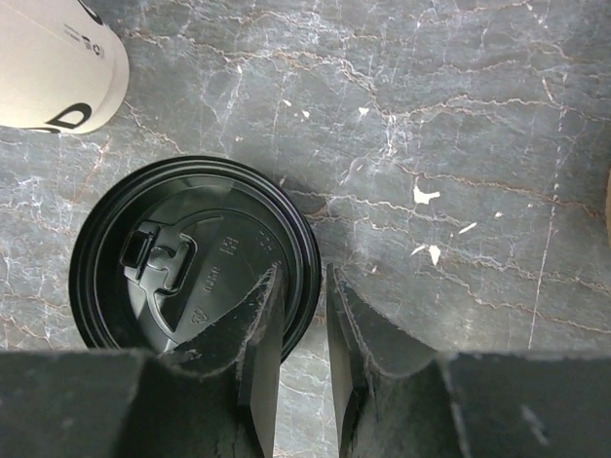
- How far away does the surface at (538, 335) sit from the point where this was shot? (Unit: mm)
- 170 mm.
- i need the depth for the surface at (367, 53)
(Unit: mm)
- 188 mm.
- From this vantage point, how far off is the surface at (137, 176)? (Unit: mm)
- 163 mm.
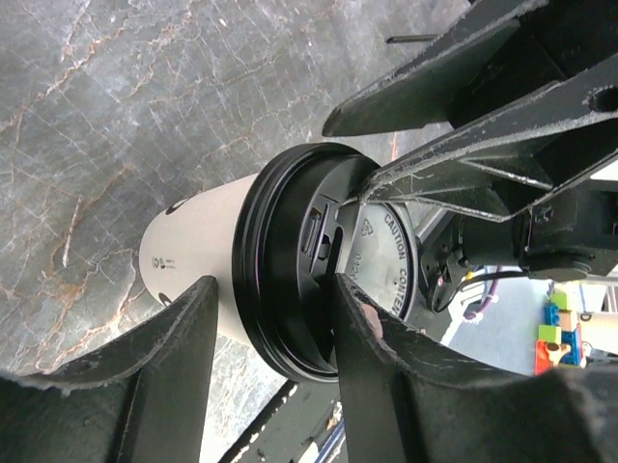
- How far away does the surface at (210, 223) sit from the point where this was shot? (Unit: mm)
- 145 mm.
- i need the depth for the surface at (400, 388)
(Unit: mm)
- 62 mm.
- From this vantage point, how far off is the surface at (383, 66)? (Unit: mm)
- 386 mm.
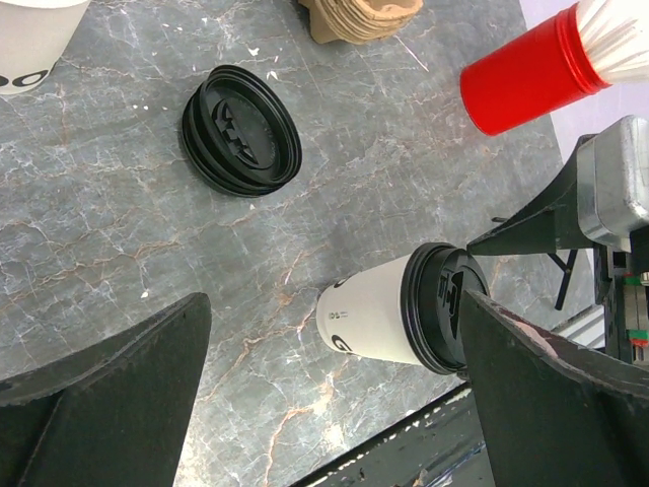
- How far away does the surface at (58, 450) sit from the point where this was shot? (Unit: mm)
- 69 mm.
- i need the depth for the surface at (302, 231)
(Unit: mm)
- 379 mm.
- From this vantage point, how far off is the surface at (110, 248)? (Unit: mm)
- 283 mm.
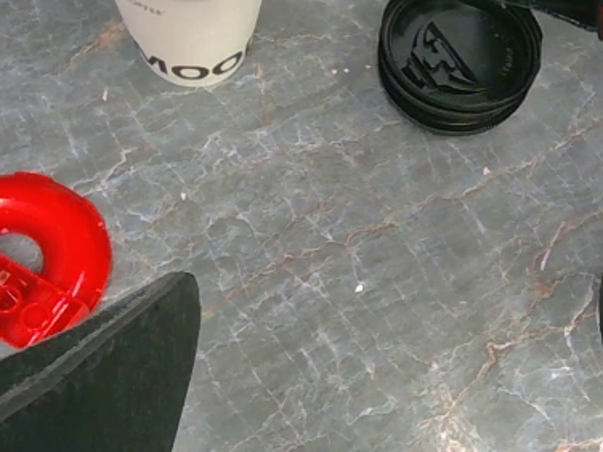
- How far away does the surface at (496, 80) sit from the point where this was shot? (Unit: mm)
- 382 mm.
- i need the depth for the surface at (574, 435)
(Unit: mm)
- 368 mm.
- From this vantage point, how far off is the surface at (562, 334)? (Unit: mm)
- 383 mm.
